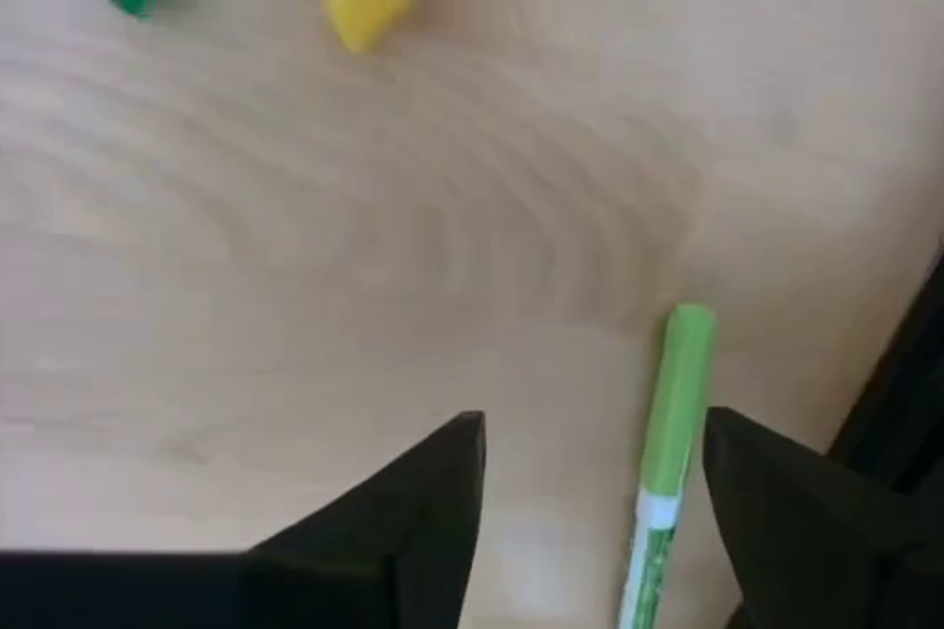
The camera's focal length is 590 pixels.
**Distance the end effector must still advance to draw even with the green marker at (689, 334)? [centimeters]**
roughly 5.1 centimeters

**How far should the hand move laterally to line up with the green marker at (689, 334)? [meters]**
0.031 meters right

